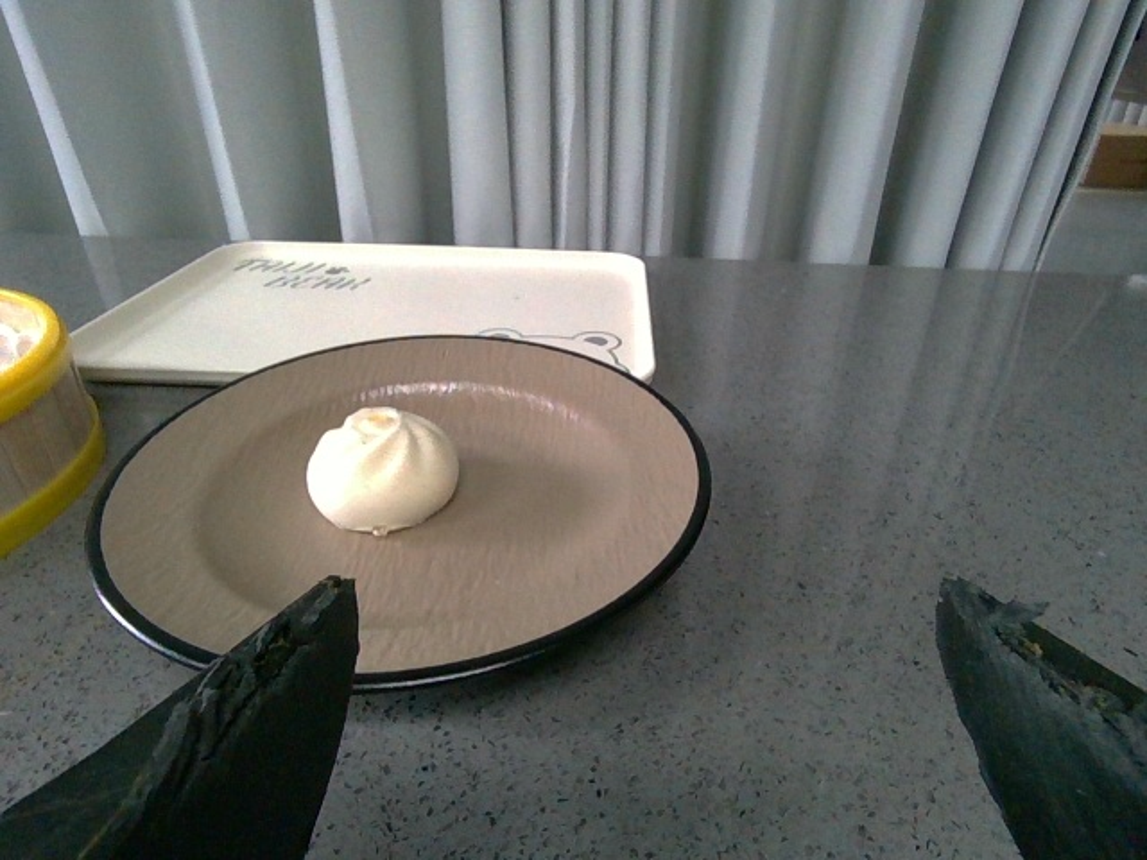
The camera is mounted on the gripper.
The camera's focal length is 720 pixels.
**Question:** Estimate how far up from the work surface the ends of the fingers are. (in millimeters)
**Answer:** 125 mm

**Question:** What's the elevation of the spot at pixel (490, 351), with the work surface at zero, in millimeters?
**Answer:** 51 mm

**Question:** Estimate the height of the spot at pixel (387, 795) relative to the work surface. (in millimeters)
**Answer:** 0 mm

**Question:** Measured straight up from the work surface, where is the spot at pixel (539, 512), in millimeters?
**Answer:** 23 mm

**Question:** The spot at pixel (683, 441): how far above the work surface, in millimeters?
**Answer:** 48 mm

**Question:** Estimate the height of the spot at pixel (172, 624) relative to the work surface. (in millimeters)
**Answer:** 46 mm

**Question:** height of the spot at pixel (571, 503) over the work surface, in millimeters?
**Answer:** 25 mm

